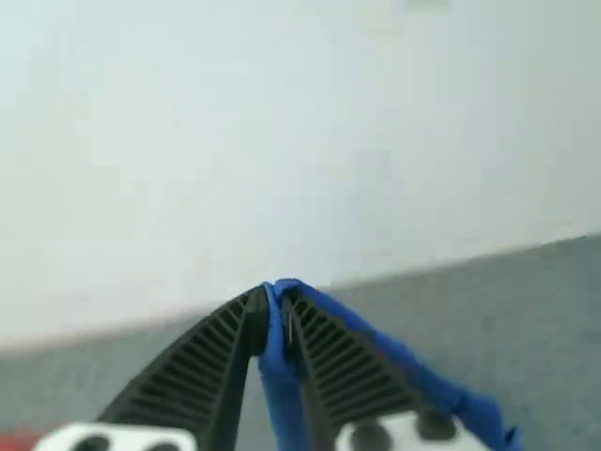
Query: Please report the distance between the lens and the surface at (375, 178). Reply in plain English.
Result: Depth: 48.3cm.
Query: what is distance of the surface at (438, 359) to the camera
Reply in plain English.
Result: It's 45.3cm away.
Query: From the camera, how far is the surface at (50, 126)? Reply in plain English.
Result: The depth is 38.9cm.
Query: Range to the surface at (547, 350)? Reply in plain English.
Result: It's roughly 44.6cm from the lens.
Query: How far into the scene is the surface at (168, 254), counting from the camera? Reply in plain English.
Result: That's 49.4cm.
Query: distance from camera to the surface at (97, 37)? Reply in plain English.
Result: Approximately 35.7cm.
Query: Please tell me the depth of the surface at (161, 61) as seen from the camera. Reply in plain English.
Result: 37.7cm.
